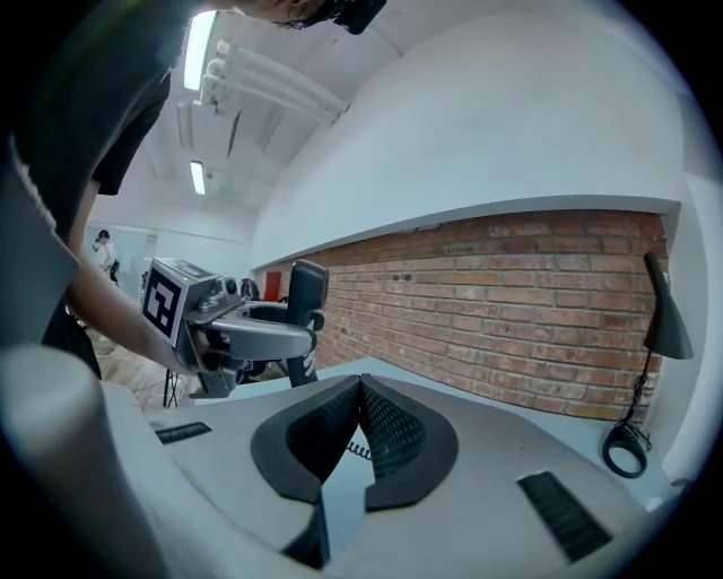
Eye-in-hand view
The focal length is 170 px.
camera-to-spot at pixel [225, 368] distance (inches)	5.5
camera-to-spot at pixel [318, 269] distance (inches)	5.9
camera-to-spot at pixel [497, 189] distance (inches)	15.6
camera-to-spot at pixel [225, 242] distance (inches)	135.8
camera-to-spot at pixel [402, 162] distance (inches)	26.1
